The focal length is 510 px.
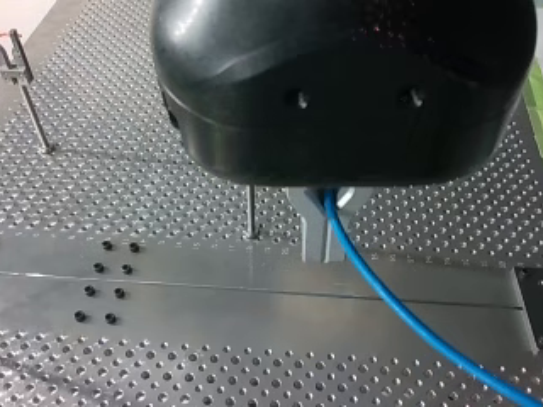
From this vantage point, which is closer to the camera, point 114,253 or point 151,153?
point 114,253

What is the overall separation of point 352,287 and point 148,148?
0.333 meters

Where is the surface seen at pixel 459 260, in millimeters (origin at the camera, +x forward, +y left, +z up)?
(569, -209, -63)

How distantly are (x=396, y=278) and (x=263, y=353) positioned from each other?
0.548 ft

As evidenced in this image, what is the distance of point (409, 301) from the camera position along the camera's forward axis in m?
0.532

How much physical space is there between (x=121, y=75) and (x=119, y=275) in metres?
0.385

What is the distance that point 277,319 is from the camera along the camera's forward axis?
1.688ft

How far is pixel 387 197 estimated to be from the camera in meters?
0.634

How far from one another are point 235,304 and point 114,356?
4.90 inches

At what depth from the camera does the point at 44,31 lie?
899 millimetres

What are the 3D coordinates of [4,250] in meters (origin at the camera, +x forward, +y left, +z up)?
(0.572, 0.292, -0.051)

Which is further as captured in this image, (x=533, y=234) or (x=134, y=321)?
(x=533, y=234)

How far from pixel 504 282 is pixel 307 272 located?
0.695 ft

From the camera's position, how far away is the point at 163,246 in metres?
0.578

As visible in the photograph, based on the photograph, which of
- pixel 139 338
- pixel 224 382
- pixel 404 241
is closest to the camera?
pixel 224 382

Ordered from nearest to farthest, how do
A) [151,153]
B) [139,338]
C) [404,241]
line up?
[139,338] → [404,241] → [151,153]

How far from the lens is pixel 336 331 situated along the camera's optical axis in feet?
1.660

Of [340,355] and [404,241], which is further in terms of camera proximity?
[404,241]

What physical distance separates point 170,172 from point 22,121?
0.237 metres

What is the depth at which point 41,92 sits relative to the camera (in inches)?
30.57

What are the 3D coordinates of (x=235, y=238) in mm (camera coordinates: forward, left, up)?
(587, 42, -40)

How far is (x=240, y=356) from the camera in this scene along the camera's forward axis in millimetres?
487

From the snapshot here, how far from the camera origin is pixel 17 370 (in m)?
0.475
